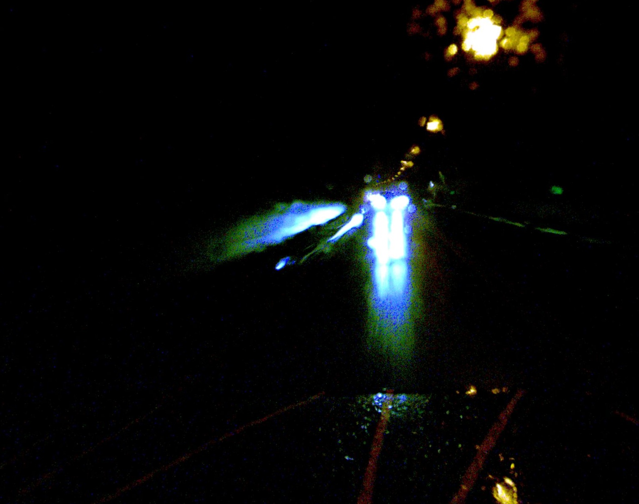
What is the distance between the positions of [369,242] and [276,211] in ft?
10.7

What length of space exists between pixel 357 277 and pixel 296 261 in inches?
85.2

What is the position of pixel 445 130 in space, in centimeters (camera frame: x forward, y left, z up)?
(2075, -716, 693)

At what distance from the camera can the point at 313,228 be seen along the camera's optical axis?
1647cm

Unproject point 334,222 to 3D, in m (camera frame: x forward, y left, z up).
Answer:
(20.33, -0.75, 1.50)

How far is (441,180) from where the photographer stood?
159ft

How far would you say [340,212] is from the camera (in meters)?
25.2

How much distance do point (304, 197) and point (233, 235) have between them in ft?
23.2

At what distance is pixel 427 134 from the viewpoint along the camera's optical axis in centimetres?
2215

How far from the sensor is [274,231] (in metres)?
11.6

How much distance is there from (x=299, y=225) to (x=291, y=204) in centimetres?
111

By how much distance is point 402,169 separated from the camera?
60.4 m

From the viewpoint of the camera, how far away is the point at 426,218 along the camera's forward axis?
67.3 feet

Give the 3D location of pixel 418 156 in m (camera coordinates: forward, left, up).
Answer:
(38.41, -10.23, 9.81)

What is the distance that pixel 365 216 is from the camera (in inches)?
1049

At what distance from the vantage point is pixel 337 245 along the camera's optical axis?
41.7 feet

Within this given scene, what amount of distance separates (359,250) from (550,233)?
6.45m
